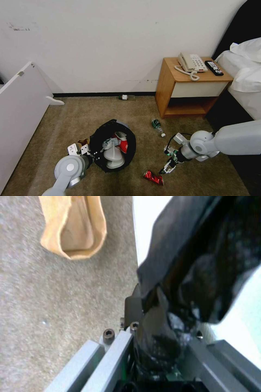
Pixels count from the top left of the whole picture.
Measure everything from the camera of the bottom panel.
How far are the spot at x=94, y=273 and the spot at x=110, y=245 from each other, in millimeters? roughly 55 mm
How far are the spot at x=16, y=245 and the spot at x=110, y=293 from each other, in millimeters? roughly 172 mm
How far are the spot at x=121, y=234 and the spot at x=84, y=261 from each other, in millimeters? roughly 88 mm
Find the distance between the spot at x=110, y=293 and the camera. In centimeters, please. It's roughly 27.8 cm from the lens.
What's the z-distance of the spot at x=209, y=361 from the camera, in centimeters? Depth: 6.6 cm.
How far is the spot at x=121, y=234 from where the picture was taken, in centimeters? I'd say 28.2 cm.
